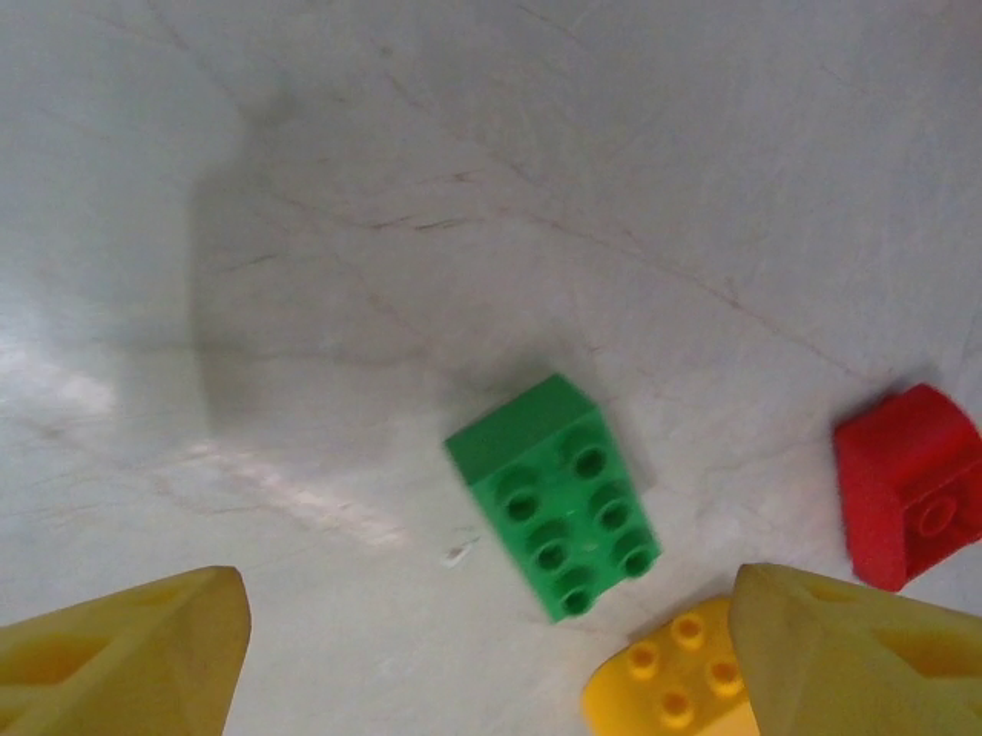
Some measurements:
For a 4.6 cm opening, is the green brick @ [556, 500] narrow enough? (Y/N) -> Y
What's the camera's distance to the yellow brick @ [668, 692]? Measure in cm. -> 16.3 cm
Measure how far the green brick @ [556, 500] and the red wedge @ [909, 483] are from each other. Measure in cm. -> 10.6 cm
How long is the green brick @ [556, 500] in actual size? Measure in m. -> 0.050 m
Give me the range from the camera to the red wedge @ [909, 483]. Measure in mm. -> 162 mm
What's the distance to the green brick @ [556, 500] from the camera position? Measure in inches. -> 5.0 in
